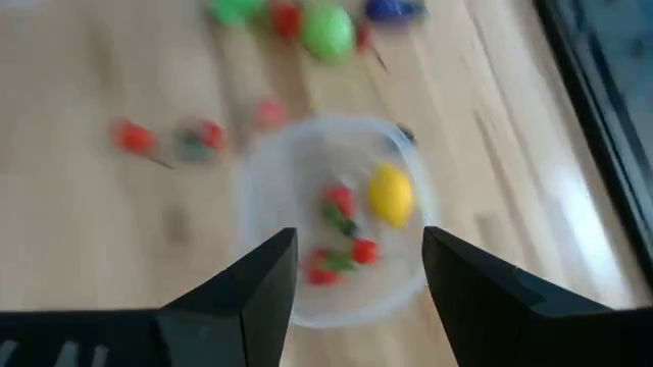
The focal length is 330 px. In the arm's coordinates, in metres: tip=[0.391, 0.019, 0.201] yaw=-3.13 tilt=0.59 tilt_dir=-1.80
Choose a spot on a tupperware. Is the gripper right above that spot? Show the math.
Tupperware: at (267, 173)
Where the gripper would land: (304, 252)
Offset right in the image ≈ -0.038 m
Offset up in the image ≈ 0.073 m
Image right, in the arm's axes = (cos(yaw), sin(yaw)) = (cos(-3.13), sin(-3.13)) = (-1.000, -0.012)
Image up, in the arm's axes = (-sin(yaw), cos(yaw)) = (0.012, -1.000)
Move = offset right × image right + offset up × image up = -0.038 × (-1.000, -0.012) + 0.073 × (0.012, -1.000) = (0.039, -0.073) m
Target = tip + move = (0.391, 0.019) + (0.039, -0.073) = (0.430, -0.054) m
Length of the move = √(0.039² + (-0.073)²) = 0.083 m
Lined up (within 0.02 m)? 0.083 ≥ 0.02, so no
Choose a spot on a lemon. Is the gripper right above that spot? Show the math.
Lemon: at (391, 196)
Where the gripper would land: (304, 252)
Offset right in the image ≈ 0.072 m
Offset up in the image ≈ 0.048 m
Image right, in the arm's axes = (cos(yaw), sin(yaw)) = (cos(-3.13), sin(-3.13)) = (-1.000, -0.012)
Image up, in the arm's axes = (-sin(yaw), cos(yaw)) = (0.012, -1.000)
Move = offset right × image right + offset up × image up = 0.072 × (-1.000, -0.012) + 0.048 × (0.012, -1.000) = (-0.071, -0.049) m
Target = tip + move = (0.391, 0.019) + (-0.071, -0.049) = (0.320, -0.030) m
Length of the move = √((-0.071)² + (-0.049)²) = 0.086 m
Lined up (within 0.02 m)? 0.086 ≥ 0.02, so no
